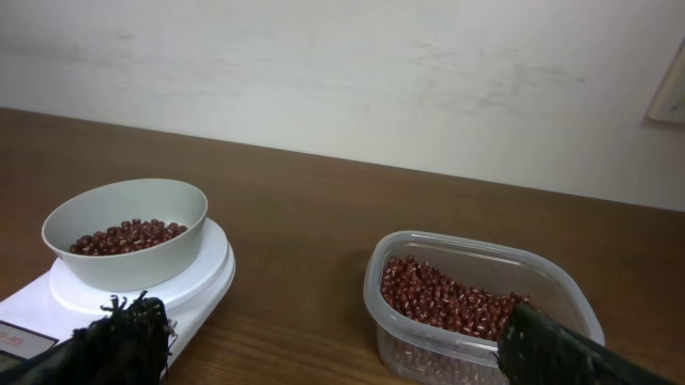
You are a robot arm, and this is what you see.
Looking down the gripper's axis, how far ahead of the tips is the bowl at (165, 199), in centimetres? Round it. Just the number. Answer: 23
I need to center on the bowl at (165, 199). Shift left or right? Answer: left
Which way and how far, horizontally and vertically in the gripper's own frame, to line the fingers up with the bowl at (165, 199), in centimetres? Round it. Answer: 17 left and 8 down
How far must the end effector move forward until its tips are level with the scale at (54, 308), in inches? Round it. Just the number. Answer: 5
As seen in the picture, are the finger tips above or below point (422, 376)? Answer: above
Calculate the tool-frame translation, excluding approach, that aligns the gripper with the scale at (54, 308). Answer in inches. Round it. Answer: 9 left and 5 down
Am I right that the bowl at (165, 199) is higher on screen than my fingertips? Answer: yes
